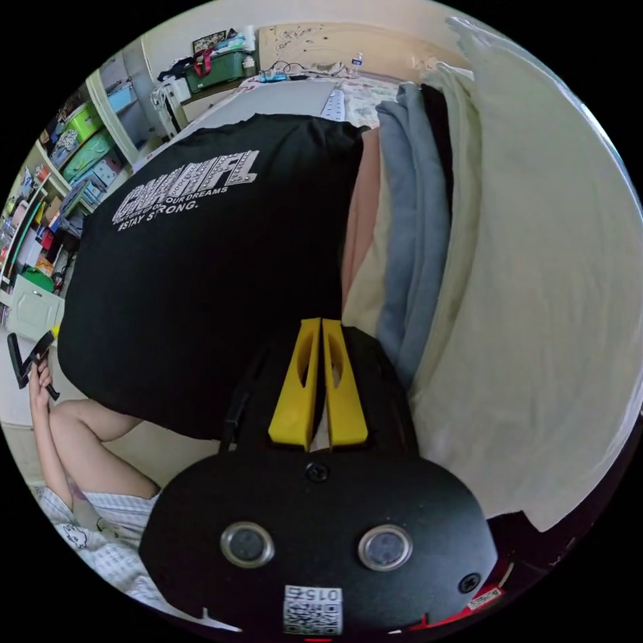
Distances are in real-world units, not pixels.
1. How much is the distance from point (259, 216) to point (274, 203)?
About 3 cm.
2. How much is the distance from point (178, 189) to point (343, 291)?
About 37 cm.
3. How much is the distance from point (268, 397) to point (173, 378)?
About 21 cm.
